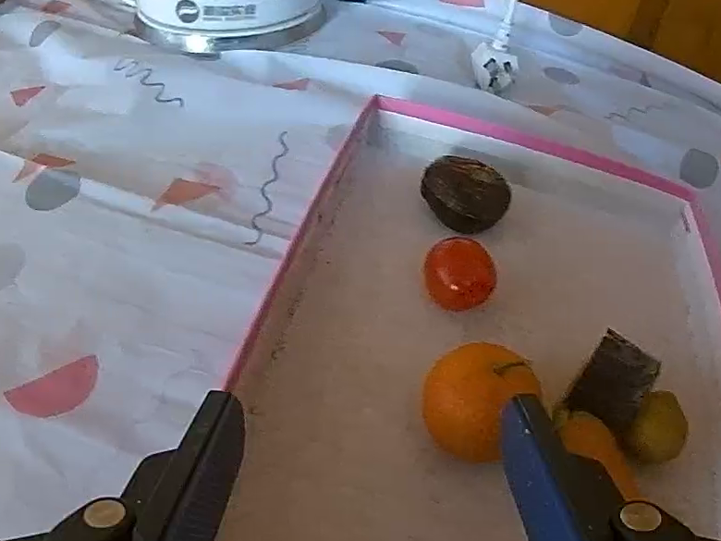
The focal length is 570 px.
Prompt: With the camera held level facing north, which way from centre lies the dark round fruit seen at (469, 194), west or east?
Response: east

Prompt: For someone looking through this camera's viewfinder, is the dark round fruit seen at (469, 194) on their right or left?
Response: right

